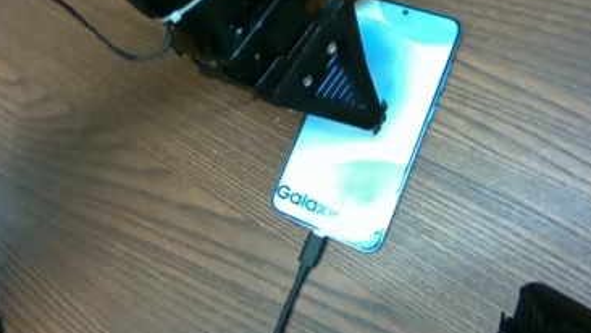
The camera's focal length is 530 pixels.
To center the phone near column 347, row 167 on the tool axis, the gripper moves 54 mm right and 100 mm down.
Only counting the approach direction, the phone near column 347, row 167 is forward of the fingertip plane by 223 mm.
